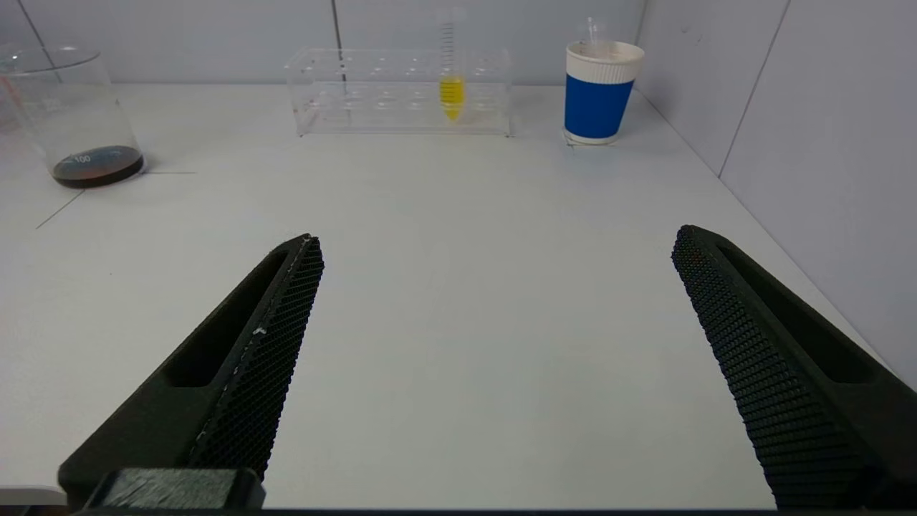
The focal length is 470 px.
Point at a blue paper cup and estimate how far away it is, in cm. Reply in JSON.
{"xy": [603, 63], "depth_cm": 44.1}
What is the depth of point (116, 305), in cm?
30.3
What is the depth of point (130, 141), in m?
0.439
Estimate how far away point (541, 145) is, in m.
0.502
